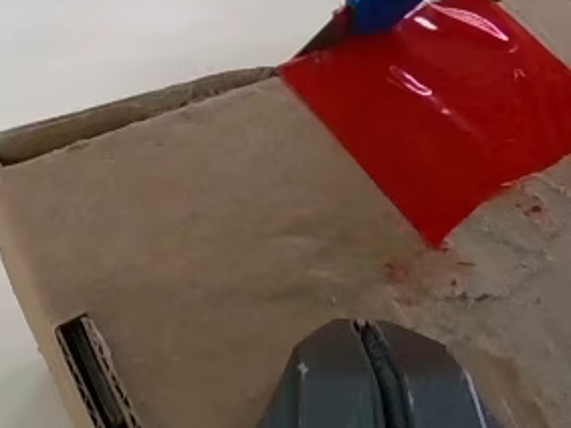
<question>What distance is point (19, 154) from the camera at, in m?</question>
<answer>0.120 m</answer>
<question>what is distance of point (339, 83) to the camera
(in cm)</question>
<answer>13.4 cm</answer>
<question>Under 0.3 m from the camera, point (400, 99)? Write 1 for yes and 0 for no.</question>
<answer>1</answer>
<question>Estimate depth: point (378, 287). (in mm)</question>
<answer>111 mm</answer>
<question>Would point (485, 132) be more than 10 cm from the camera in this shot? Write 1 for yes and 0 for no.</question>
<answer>1</answer>
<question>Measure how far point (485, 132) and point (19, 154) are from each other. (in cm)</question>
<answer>7.3 cm</answer>
